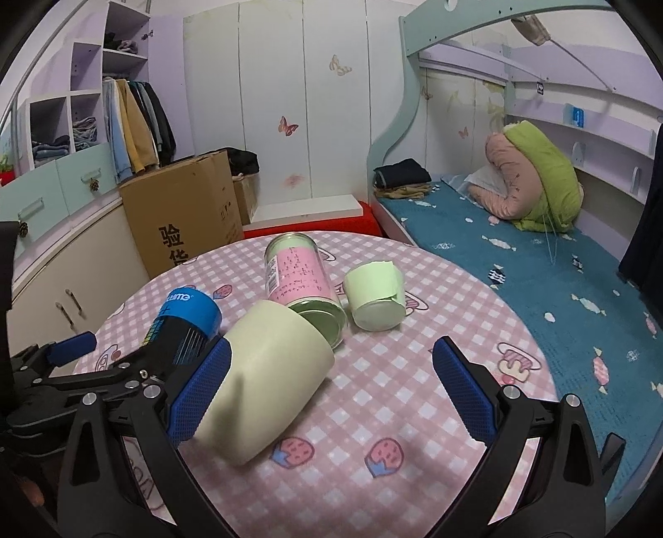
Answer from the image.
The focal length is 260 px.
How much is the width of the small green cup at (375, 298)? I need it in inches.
Best guess: 2.1in.
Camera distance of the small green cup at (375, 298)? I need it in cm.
22.1cm or so.
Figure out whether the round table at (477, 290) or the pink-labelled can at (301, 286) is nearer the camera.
The pink-labelled can is in front.
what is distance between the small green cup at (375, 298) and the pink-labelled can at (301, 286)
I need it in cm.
About 6.6cm apart.
